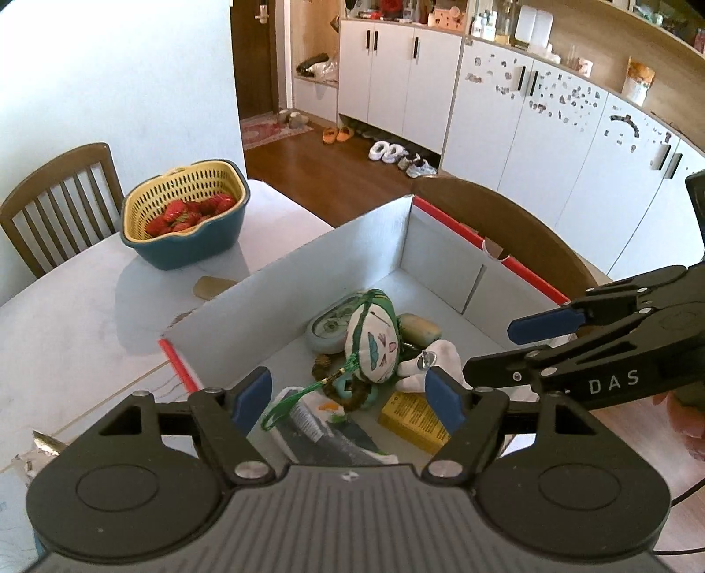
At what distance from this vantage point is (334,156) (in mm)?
2246

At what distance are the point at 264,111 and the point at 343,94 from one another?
36.94 inches

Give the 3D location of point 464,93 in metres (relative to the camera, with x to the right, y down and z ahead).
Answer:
(0.652, -1.135, 1.548)

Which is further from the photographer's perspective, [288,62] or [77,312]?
[288,62]

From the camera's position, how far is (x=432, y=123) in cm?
183.6

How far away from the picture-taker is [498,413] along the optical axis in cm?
8.0

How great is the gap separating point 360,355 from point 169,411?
6.73 inches

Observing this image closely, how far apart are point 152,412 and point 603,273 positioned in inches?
79.21

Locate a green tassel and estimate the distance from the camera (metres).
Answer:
[375,346], 0.246 metres

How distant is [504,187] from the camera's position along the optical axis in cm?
170.5

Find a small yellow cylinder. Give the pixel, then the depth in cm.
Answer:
(421, 329), 30.3 cm

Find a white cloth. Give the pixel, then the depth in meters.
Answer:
[441, 357], 0.267 meters

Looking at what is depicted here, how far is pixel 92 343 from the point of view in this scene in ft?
1.049

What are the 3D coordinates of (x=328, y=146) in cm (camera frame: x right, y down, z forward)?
(-15.8, -111.7, 234.9)

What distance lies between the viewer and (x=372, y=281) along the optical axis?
39.3 centimetres

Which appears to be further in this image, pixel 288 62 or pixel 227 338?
pixel 288 62

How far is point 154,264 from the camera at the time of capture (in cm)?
37.0

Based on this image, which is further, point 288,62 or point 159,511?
point 288,62

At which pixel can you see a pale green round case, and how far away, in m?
[328, 329], 0.329 m

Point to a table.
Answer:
(81, 301)

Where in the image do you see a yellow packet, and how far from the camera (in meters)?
[412,421], 0.259 meters

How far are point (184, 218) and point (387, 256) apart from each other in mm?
270

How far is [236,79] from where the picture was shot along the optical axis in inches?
91.25
